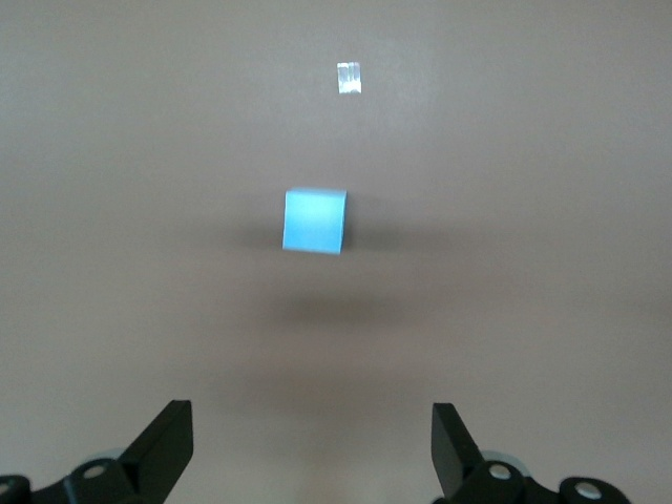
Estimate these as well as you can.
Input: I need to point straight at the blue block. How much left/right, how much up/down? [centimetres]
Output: 2 centimeters left, 9 centimeters up
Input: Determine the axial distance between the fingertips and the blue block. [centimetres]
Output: 27 centimeters
